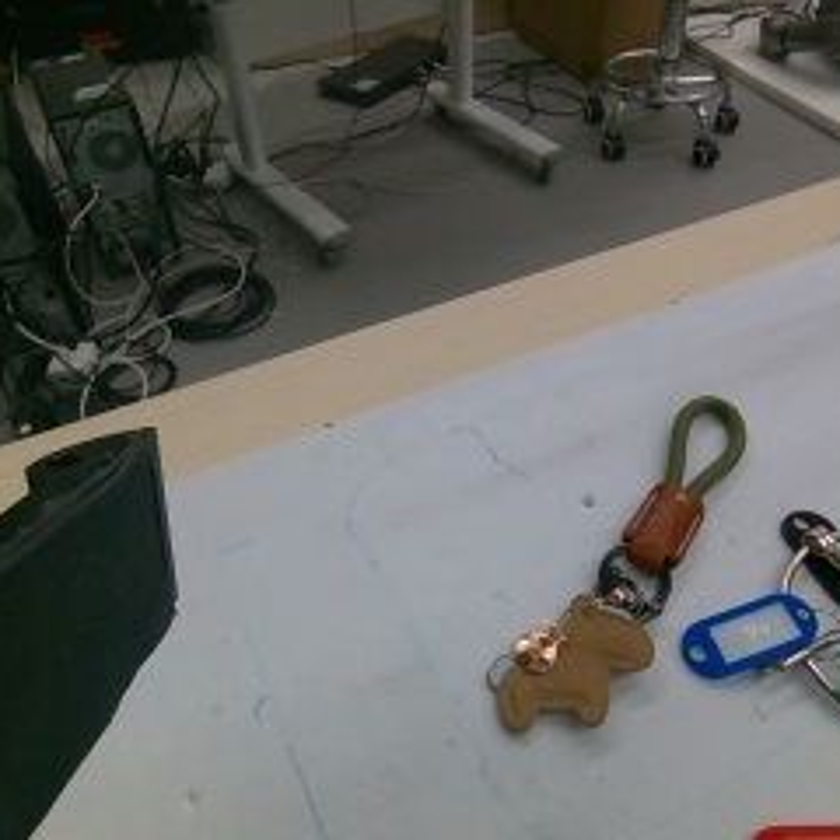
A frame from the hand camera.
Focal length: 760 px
If I push the blue tag @ 740,638 from its left side, will it move away from the centre or toward the centre of the photo? -> away from the centre
Splitting the picture with one vertical line so the keychain @ 551,677 and the blue tag @ 740,638 land on different sides, which side gets the blue tag @ 740,638: left or right? -> right
Right or left: which direction should I push the keychain @ 551,677 to close its gap with the photo's centre line? -> left
